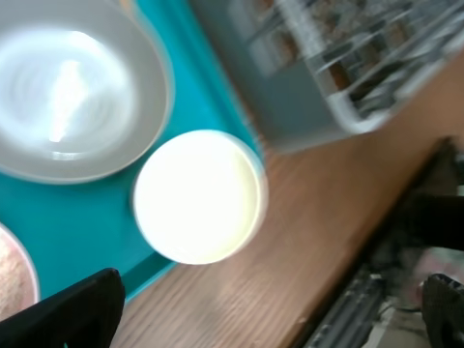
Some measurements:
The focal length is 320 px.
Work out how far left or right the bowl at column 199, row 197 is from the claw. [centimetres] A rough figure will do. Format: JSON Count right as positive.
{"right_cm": -4}

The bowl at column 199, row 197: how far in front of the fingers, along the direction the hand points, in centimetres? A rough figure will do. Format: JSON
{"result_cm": 9}

